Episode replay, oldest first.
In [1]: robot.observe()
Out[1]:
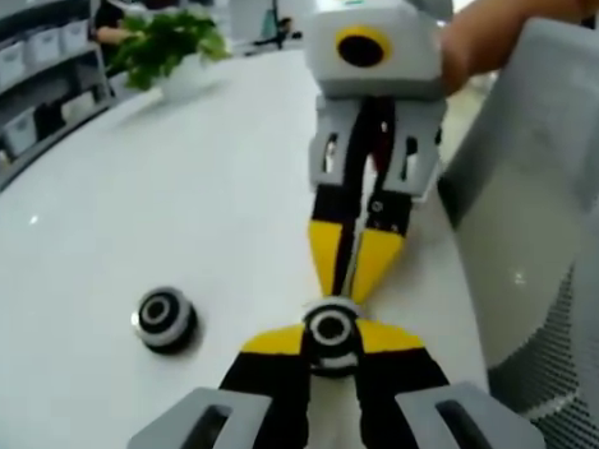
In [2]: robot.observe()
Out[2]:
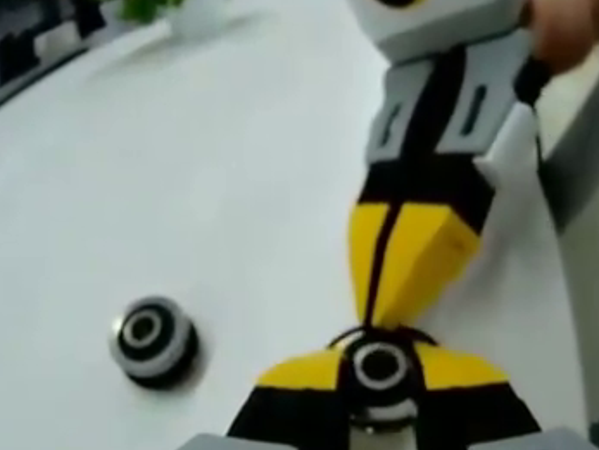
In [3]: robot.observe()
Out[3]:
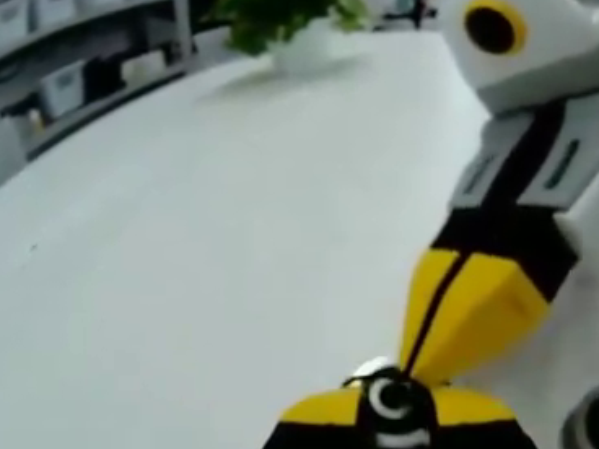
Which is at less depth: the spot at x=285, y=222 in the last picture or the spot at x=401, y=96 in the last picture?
The spot at x=285, y=222 in the last picture.
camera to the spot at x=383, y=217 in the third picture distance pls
Around 240 mm.
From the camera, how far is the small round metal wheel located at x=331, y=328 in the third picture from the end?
Around 126 mm.
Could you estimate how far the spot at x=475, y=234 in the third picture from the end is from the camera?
Around 197 mm.
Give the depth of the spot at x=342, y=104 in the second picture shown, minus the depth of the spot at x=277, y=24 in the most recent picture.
-309 mm.
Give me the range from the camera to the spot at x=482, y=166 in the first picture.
Around 195 mm.
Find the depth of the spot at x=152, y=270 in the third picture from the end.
Around 193 mm.
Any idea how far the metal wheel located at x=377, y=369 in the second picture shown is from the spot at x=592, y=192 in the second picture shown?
Around 178 mm.
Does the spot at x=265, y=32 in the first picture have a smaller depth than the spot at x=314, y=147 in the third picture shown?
Nope.
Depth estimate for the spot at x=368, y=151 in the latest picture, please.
Around 332 mm.
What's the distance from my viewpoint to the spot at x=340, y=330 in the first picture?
Around 124 mm.
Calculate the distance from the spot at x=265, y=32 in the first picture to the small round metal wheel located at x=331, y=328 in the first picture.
Around 2153 mm.
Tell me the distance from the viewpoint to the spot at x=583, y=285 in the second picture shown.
Around 167 mm.
